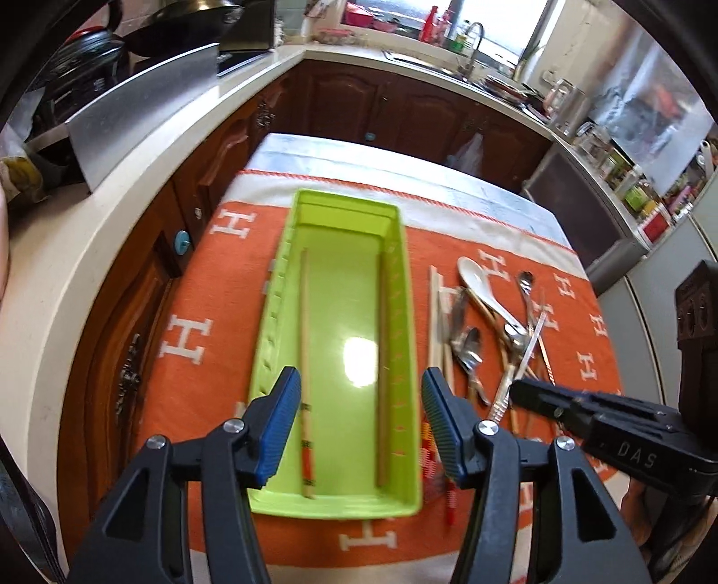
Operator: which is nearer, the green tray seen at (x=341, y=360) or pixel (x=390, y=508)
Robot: That's pixel (x=390, y=508).
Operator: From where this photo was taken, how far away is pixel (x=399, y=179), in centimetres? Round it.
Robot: Roughly 42 centimetres.
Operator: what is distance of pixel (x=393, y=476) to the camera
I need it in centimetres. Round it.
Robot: Pixel (x=393, y=476) sits about 19 centimetres away.
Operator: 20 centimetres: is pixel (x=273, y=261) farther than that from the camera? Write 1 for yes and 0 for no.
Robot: 1
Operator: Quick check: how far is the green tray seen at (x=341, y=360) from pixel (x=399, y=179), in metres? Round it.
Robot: It's about 0.32 metres.
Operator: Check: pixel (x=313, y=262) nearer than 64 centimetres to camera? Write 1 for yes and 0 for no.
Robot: 1
